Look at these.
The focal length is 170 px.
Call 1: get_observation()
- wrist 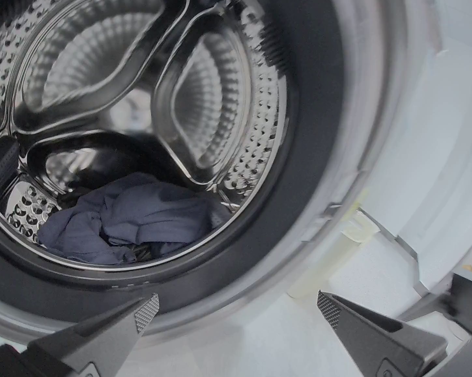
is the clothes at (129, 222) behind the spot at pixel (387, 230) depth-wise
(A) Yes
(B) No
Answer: B
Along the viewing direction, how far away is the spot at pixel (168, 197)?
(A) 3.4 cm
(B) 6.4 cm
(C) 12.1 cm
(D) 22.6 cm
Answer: D
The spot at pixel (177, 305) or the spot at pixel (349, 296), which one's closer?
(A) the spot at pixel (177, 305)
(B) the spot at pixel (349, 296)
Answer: A
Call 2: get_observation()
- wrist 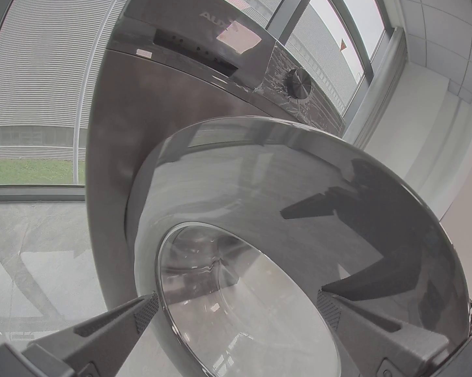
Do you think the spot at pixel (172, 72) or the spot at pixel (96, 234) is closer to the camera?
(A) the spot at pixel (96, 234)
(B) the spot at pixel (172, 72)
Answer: B
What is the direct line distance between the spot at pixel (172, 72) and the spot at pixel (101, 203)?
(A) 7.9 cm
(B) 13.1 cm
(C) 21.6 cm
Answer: C
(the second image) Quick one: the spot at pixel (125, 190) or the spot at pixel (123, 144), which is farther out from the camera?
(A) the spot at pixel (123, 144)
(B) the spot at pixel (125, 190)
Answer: B
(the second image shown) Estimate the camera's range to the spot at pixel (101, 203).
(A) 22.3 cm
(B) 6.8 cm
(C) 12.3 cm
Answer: A
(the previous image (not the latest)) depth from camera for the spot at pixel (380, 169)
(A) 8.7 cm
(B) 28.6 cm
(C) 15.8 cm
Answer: C
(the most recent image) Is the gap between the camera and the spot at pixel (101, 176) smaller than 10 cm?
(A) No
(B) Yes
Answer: A
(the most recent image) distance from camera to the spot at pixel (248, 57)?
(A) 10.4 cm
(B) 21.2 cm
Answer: B
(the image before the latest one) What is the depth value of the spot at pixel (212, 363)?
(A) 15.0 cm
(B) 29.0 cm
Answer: B
